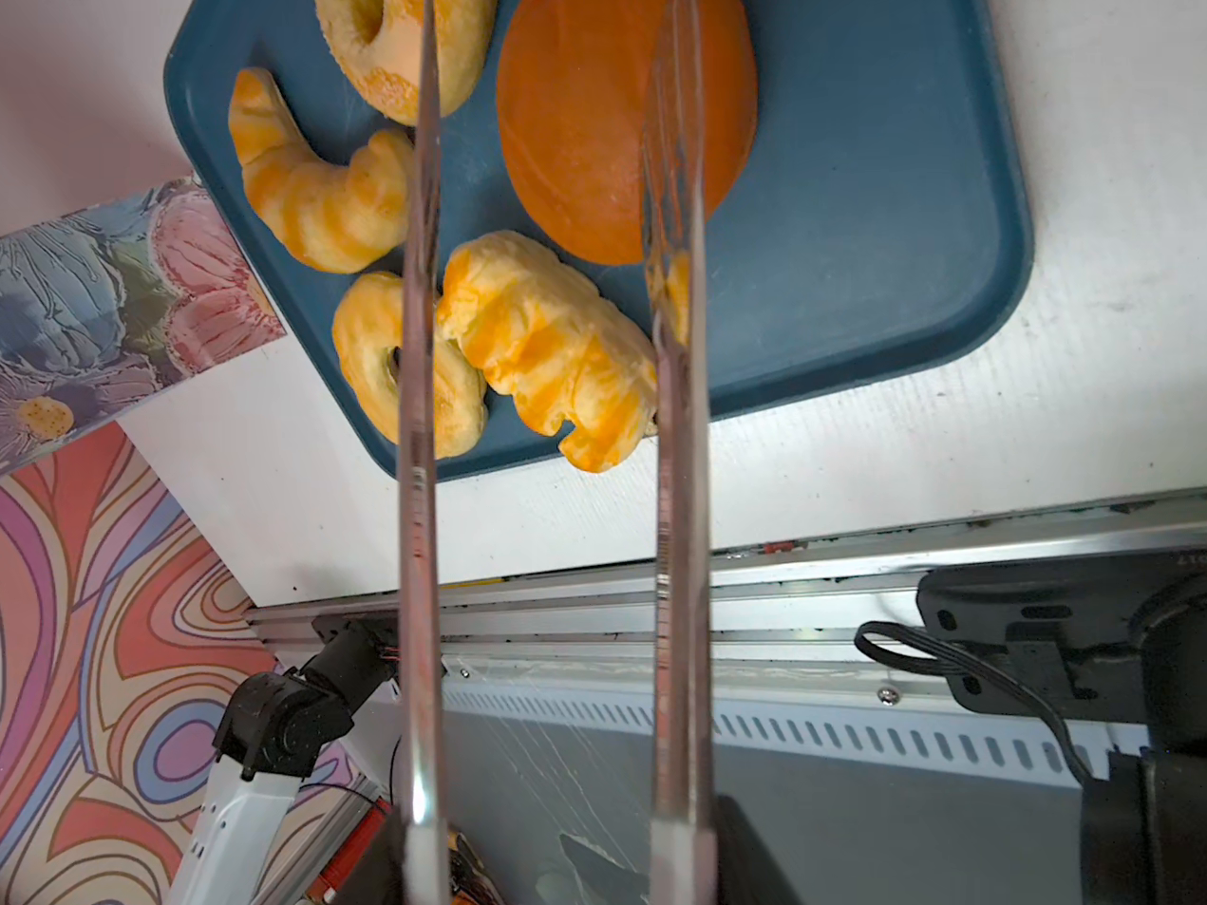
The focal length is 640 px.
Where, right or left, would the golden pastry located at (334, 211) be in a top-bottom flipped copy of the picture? Left
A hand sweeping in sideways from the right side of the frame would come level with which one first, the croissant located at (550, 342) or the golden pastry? The croissant
